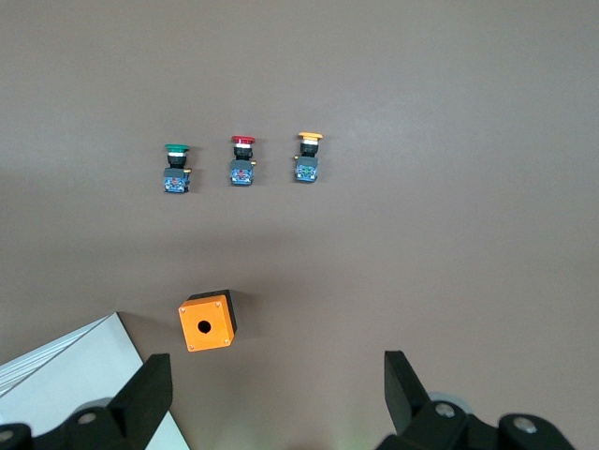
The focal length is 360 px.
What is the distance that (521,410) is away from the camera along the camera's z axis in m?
0.671

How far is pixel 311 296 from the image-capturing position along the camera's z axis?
644mm

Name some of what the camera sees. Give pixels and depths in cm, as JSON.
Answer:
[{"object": "table", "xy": [276, 395], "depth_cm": 67.4}]

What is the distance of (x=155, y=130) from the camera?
606 millimetres

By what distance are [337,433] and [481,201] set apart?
0.503 meters

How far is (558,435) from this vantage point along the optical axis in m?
0.092

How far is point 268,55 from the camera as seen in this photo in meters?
0.585

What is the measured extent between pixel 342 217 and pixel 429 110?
0.227 m

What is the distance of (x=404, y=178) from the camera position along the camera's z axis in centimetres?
61.1

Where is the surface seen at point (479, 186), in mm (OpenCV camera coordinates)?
(301, -68, 610)

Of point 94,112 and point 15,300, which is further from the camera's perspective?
point 15,300

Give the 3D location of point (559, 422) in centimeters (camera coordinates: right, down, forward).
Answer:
(48.2, 36.6, 67.3)

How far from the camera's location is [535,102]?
58.8cm

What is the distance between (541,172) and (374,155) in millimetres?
283

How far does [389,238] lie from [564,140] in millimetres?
330

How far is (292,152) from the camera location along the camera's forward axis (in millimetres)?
608

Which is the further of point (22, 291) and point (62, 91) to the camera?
point (22, 291)
